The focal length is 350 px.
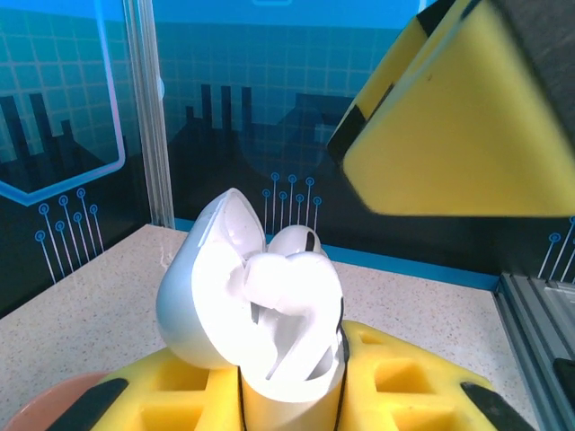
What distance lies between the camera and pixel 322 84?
0.623 metres

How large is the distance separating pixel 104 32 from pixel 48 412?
0.586 m

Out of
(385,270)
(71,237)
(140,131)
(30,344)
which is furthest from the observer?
(140,131)

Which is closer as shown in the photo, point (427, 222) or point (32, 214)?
point (32, 214)

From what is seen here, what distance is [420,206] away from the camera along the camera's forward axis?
0.069m

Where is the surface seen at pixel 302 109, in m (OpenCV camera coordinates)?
(0.028, -0.197, 0.650)

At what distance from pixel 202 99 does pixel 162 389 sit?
0.698 meters

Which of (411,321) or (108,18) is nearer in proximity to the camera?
(411,321)

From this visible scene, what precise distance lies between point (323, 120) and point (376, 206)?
0.598 meters

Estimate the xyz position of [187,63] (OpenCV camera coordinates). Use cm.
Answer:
(-19.5, -29.5, 67.7)

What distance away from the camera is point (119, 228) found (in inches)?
28.23

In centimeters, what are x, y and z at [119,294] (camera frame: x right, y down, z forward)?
(-26.9, 12.9, 55.9)

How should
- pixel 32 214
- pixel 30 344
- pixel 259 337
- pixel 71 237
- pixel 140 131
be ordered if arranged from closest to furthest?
pixel 259 337 → pixel 30 344 → pixel 32 214 → pixel 71 237 → pixel 140 131

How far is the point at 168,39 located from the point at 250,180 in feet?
1.029

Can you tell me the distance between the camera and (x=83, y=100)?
23.15 inches

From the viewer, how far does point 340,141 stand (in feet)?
0.459

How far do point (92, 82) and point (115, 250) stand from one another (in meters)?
0.308

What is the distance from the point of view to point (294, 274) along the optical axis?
0.244ft

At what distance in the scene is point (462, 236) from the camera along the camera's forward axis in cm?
65.2

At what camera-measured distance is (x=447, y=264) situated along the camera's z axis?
2.233 feet

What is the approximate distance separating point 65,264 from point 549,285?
857mm

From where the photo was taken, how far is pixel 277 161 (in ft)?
2.314

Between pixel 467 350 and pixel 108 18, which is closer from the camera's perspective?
pixel 467 350
